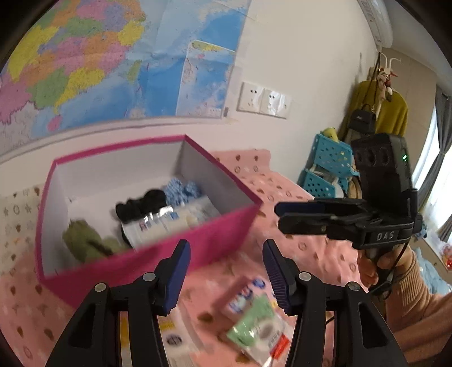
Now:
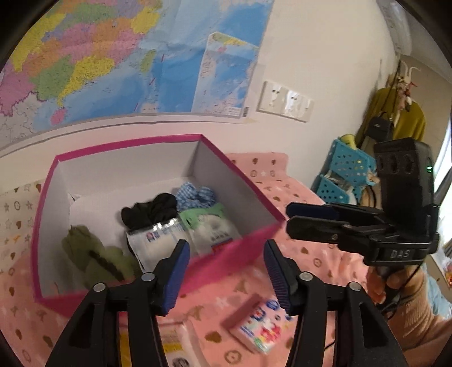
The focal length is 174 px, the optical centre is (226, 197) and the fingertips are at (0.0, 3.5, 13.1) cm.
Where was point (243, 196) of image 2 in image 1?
[227, 189]
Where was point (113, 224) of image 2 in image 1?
[108, 219]
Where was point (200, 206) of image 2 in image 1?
[187, 199]
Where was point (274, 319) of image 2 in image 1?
[261, 297]
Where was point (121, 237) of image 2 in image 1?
[116, 231]
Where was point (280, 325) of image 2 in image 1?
[267, 301]
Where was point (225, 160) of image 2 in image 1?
[209, 158]
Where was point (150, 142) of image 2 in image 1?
[139, 144]
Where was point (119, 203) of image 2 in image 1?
[113, 199]
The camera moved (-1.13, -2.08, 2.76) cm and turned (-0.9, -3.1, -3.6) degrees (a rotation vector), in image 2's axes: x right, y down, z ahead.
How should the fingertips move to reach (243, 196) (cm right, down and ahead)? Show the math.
In image 1: (227, 189)
Lens distortion: small
Corrected for the turn = (227, 189) rotated by (0.9, 3.1, 3.6) degrees = (237, 187)
Disparity in y = 187 − 196 = -9 px, too small to triangulate
Depth ≈ 26.7 cm
Right of the camera = (x − centre x) × depth ÷ focal length = (243 − 226) × 26.7 ÷ 174 = 2.6 cm
Down from the camera = (y − centre y) × depth ÷ focal length = (196 − 197) × 26.7 ÷ 174 = -0.2 cm
Offset = (right, down, depth) − fingertips = (2.6, -0.2, 26.7) − (0.0, 3.5, 13.1) = (2.6, -3.7, 13.6) cm
Between the fingers? no
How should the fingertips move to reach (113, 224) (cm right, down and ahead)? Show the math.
In image 1: (108, 219)
Lens distortion: too large to triangulate
Depth ≈ 24.6 cm
Right of the camera ≈ -19.1 cm
Down from the camera ≈ 4.5 cm
Offset = (right, down, depth) − fingertips = (-19.1, 4.5, 24.6) − (0.0, 3.5, 13.1) = (-19.1, 1.0, 11.5) cm
Between the fingers? no
